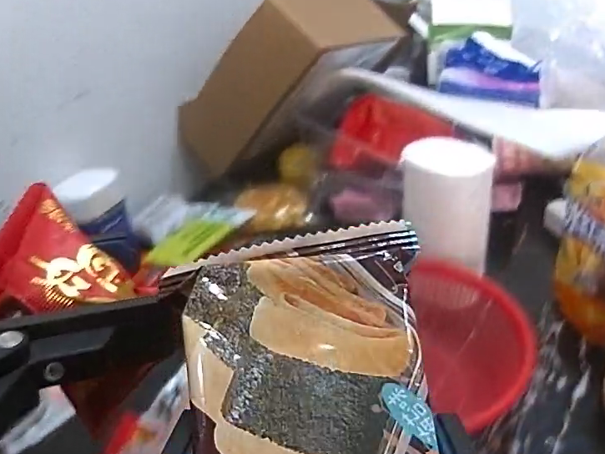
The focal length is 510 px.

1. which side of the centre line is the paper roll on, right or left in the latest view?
Right.
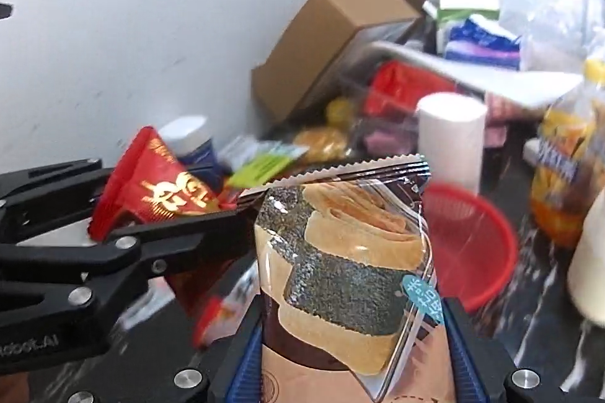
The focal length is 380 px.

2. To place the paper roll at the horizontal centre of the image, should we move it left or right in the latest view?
Left.
